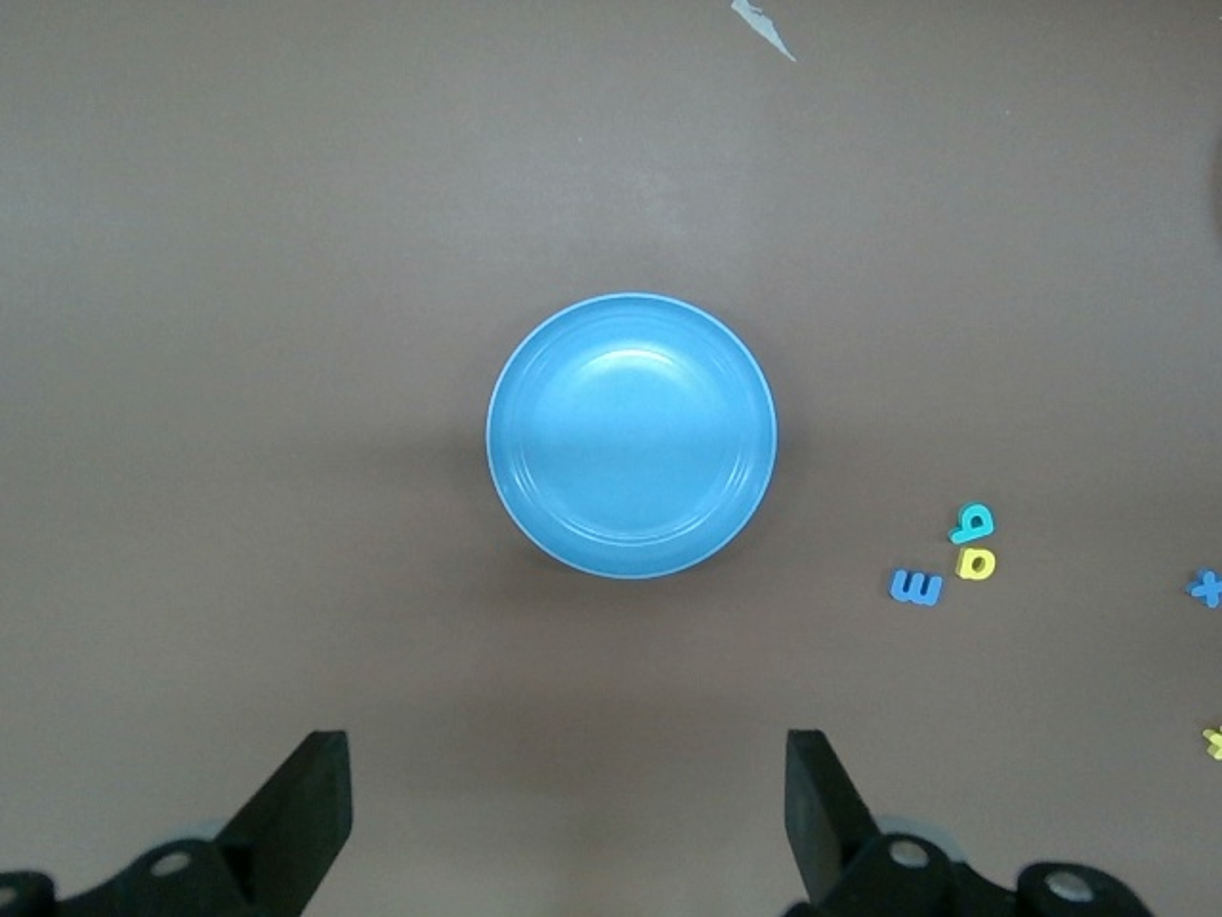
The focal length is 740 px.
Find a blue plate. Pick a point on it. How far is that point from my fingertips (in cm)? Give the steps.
Where the fingertips would meet: at (570, 746), depth: about 16.4 cm
Blue plate: at (632, 434), depth: about 52.2 cm
Ahead = object depth - fingertip depth = 52.2 - 16.4 = 35.8 cm
Right of the fingertips: about 2.2 cm
Down from the fingertips: about -8.5 cm
Distance = sqrt(ahead^2 + right^2 + down^2) = sqrt(35.8^2 + 2.2^2 + (-8.5)^2) = 36.9 cm
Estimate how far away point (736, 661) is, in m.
0.564
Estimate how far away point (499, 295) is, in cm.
50.9
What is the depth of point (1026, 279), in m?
0.507
